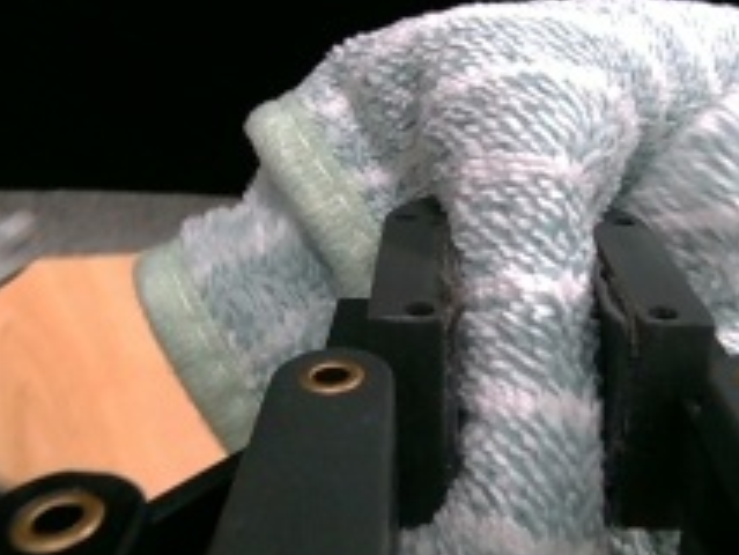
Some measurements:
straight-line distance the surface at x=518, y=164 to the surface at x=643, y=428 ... 35 mm
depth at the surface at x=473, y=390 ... 85 mm
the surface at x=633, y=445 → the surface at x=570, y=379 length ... 10 mm
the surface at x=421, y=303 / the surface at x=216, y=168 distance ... 1251 mm
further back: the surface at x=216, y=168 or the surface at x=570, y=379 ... the surface at x=216, y=168
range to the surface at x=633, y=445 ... 78 mm
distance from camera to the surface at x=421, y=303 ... 79 mm
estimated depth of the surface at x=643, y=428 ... 78 mm
